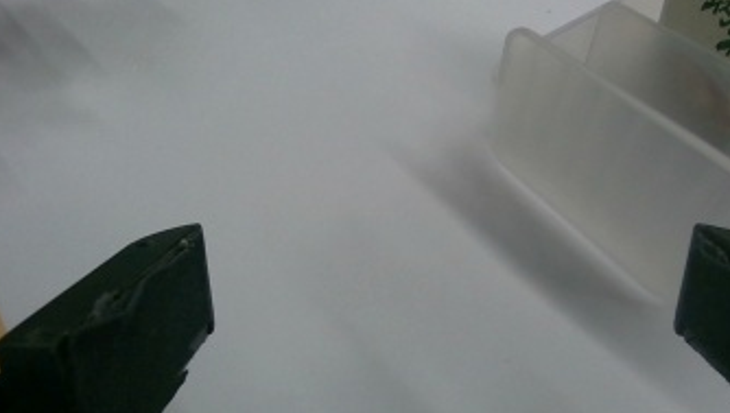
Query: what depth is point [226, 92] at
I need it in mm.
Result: Relative to the camera, point [226, 92] sits at a depth of 304 millimeters.
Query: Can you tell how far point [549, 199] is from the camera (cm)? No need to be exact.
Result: Point [549, 199] appears at a camera distance of 23 centimeters.
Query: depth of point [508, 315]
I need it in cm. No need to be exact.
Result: From the lens, point [508, 315] is about 21 centimeters away.
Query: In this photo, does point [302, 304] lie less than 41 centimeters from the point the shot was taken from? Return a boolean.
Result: True
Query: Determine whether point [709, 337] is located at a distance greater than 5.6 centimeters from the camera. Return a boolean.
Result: True
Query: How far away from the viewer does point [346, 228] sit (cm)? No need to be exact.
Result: In this image, the depth of point [346, 228] is roughly 24 centimeters.
